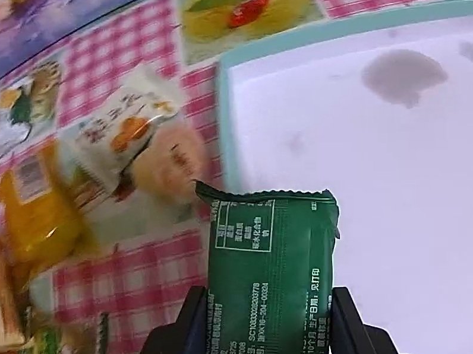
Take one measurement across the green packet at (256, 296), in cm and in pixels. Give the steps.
Physical size: about 3.8 cm
Edge pixels: (208, 295), (329, 298)
Apparent size = sqrt((329 - 208)^2 + (298 - 295)^2) = 121 px
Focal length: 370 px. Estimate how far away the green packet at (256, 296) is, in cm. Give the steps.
Depth = focal length * physical size / apparent size = 370 * 3.8 / 121 = 11.6 cm
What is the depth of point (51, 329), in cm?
19.3
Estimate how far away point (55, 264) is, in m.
0.23
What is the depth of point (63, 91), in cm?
30.2
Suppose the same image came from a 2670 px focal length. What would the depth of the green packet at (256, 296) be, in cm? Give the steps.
Depth = focal length * physical size / apparent size = 2670 * 3.8 / 121 = 83.9 cm
